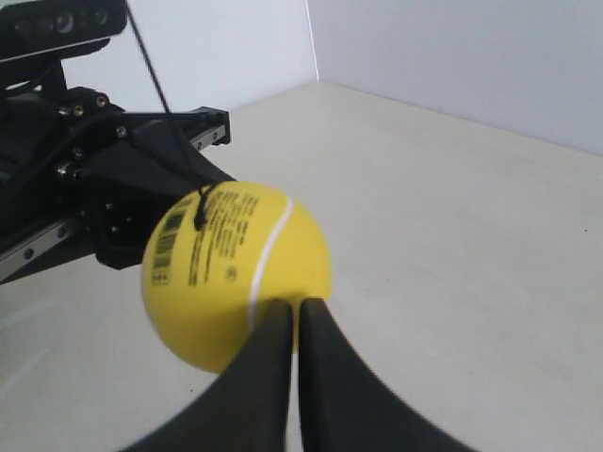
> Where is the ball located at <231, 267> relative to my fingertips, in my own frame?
That's 0.6in left, 0.7in up and 0.0in forward.
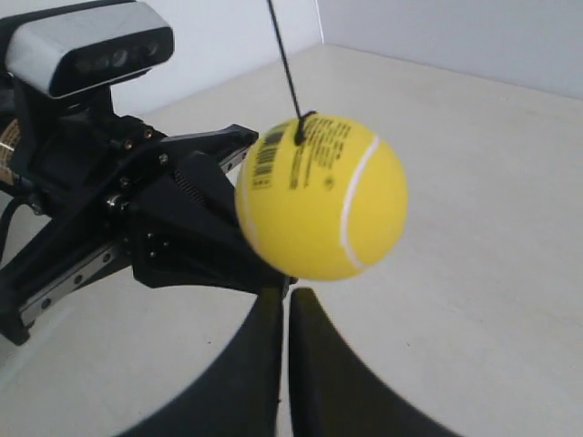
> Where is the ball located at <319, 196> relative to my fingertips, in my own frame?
That's 0.3in right, 1.3in up and 0.4in forward.
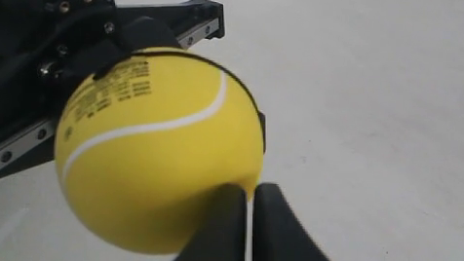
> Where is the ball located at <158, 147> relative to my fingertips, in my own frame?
That's 0.9in left, 0.8in up and 0.0in forward.
